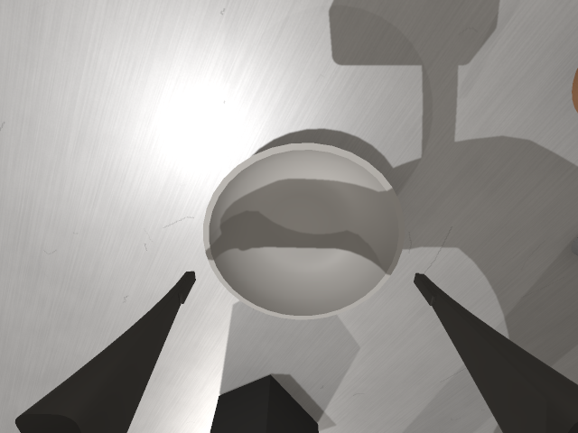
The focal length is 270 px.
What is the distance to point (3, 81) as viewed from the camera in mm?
134

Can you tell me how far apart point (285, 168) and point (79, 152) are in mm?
114

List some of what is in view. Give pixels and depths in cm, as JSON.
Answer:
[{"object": "bowl", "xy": [303, 231], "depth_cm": 16.2}]

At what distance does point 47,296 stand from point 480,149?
11.46 inches

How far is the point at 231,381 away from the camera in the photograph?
22.5cm

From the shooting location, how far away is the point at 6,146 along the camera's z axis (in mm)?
147

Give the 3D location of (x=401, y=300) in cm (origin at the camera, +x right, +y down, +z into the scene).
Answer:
(7.8, 5.9, 18.8)

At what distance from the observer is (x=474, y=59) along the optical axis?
0.127 meters

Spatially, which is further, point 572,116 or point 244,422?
point 244,422

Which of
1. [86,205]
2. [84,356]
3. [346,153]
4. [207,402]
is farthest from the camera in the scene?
[207,402]

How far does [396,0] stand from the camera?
11.9 centimetres

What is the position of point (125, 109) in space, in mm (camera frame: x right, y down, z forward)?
(-83, -55, 139)

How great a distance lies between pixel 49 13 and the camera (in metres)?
0.122

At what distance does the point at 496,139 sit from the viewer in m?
0.142

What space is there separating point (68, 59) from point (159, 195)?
75 mm

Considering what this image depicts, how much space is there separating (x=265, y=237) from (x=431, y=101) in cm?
11.4

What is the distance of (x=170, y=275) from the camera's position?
18.1 centimetres

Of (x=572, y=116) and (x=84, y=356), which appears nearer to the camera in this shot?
(x=572, y=116)
